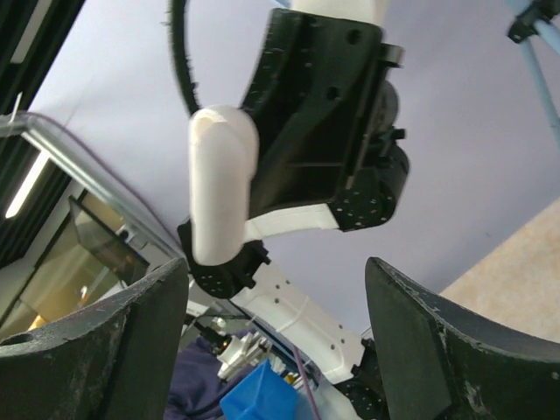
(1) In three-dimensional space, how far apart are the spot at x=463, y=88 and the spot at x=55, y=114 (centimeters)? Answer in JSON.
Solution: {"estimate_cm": 86.3}
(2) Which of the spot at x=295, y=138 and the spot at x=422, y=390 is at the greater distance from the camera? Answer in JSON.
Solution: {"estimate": "spot at x=295, y=138"}
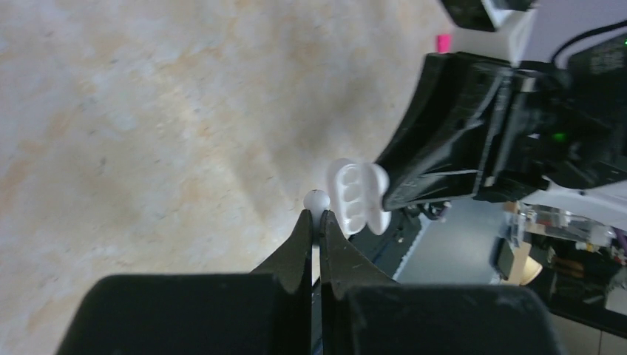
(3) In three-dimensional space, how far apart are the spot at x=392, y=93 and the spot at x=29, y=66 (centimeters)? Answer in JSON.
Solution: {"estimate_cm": 36.1}
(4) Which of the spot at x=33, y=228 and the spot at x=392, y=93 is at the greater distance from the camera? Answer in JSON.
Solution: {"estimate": "spot at x=392, y=93"}
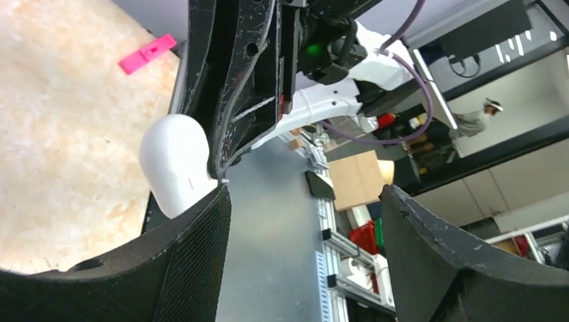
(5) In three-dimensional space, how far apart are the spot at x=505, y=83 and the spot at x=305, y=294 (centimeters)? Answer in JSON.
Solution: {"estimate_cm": 397.8}
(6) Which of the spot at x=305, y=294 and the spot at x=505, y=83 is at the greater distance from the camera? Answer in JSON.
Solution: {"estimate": "spot at x=505, y=83"}
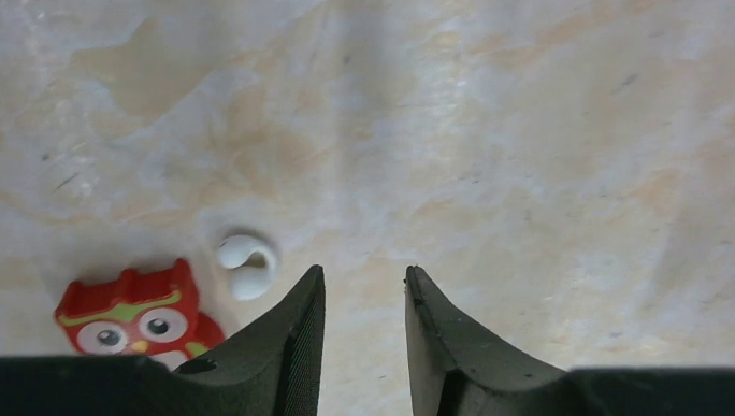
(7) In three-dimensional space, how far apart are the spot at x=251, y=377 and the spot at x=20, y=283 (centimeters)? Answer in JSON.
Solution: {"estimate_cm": 16.5}
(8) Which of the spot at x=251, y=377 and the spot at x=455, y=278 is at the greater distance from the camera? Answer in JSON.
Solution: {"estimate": "spot at x=455, y=278"}
